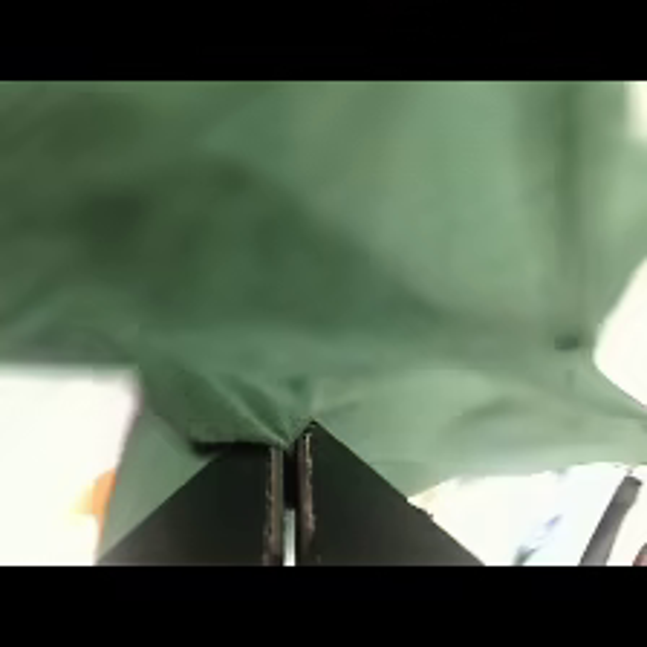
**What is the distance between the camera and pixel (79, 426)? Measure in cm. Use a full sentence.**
The camera sees pixel (79, 426) at a depth of 23.4 cm.

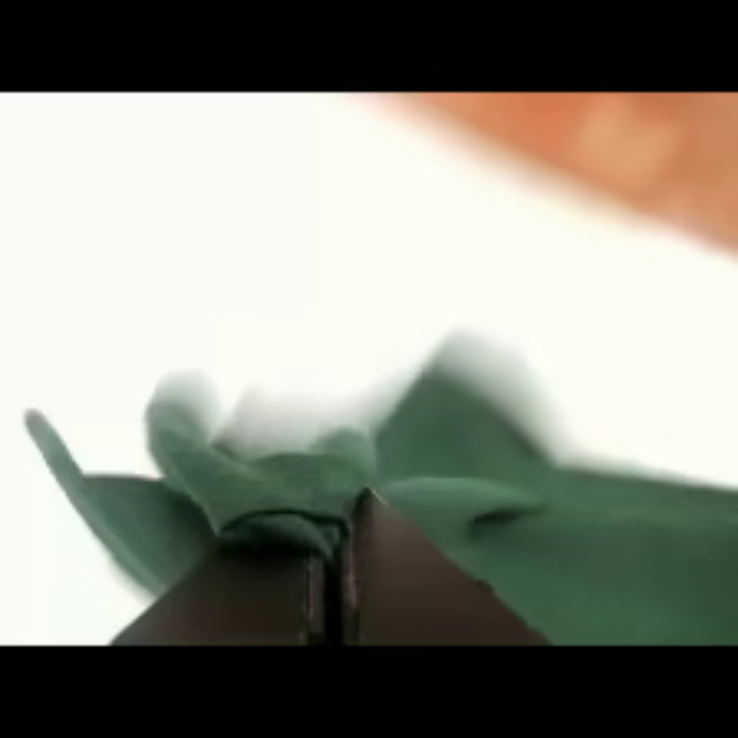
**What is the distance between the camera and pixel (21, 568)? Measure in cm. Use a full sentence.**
The camera sees pixel (21, 568) at a depth of 41.8 cm.

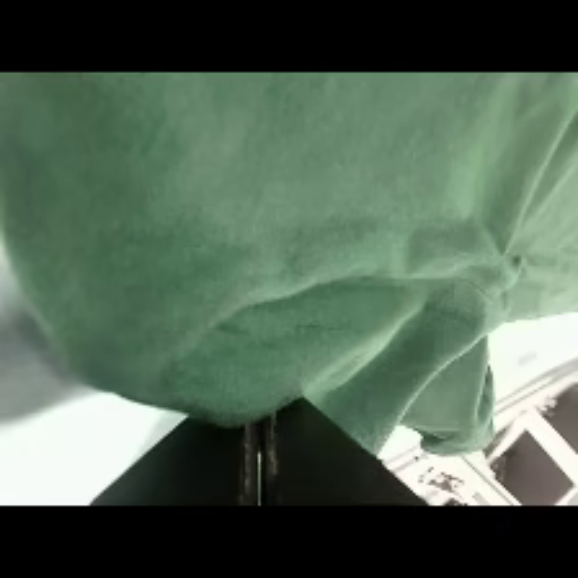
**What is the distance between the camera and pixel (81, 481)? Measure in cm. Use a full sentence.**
The camera sees pixel (81, 481) at a depth of 16.0 cm.

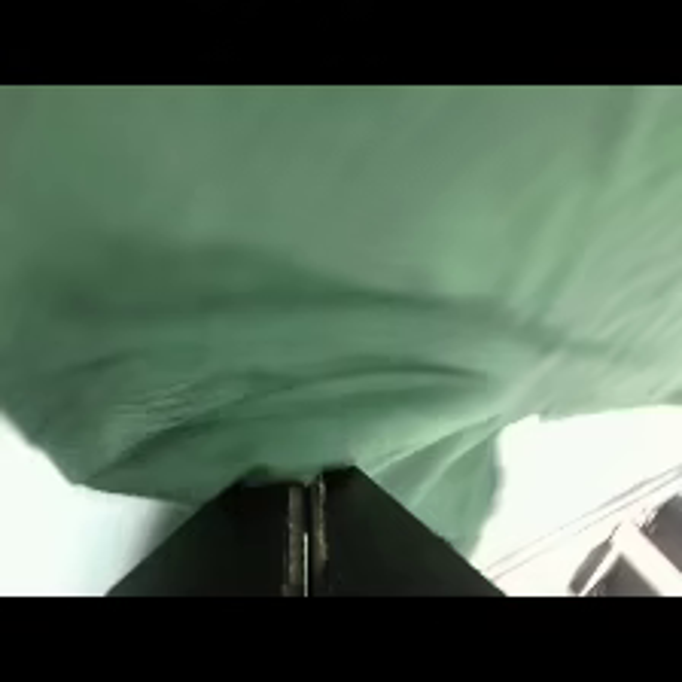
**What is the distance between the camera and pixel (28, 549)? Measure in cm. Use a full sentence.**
The camera sees pixel (28, 549) at a depth of 16.7 cm.

